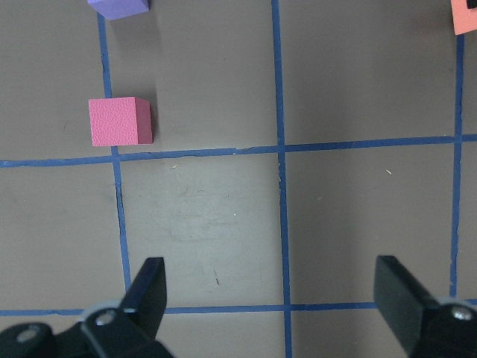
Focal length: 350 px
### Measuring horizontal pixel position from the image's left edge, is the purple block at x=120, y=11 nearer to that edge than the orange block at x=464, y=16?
yes

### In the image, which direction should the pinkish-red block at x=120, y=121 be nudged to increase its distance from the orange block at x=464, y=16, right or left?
left

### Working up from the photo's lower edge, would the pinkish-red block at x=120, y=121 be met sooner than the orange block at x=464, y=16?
yes

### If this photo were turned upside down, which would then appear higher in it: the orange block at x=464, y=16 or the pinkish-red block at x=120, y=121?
the pinkish-red block

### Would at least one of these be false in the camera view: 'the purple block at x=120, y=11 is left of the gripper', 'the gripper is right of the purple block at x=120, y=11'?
no

